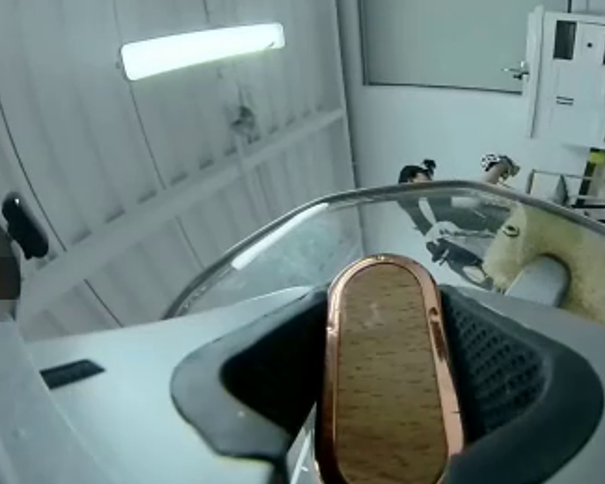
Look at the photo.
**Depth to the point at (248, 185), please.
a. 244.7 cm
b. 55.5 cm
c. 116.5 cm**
a

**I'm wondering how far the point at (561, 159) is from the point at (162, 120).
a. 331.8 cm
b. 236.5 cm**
a

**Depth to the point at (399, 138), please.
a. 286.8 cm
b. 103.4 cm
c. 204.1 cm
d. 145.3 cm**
a

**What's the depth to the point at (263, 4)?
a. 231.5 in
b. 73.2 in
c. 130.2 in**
b

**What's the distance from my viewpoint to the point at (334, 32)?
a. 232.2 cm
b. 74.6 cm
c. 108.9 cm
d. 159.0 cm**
a

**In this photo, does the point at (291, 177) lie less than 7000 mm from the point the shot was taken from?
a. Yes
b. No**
a

